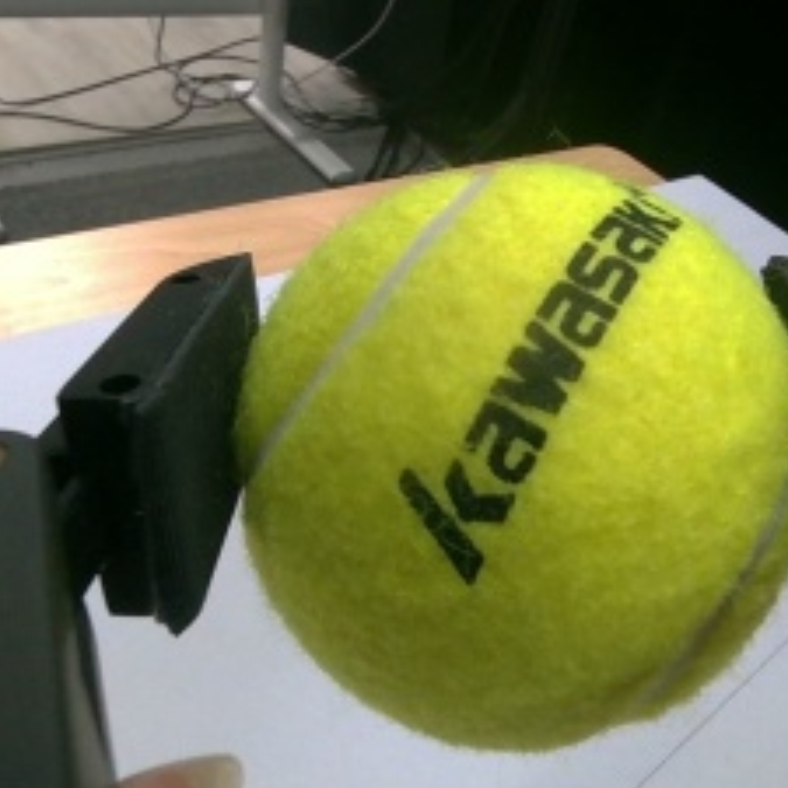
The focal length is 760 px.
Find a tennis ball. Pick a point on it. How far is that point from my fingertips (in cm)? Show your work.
Where the fingertips would meet: pixel (492, 342), depth ≈ 10.8 cm
Tennis ball: pixel (523, 408), depth ≈ 7.5 cm
Forward = object depth − fingertip depth = 7.5 − 10.8 = -3.3 cm
Right of the fingertips ≈ 0.2 cm
Down from the fingertips ≈ 0.8 cm
Straight-line distance = √(forward² + right² + down²) = √((-3.3)² + 0.2² + 0.8²) = 3.4 cm
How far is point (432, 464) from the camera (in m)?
0.076
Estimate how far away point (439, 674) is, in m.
0.081
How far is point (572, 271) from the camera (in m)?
0.079
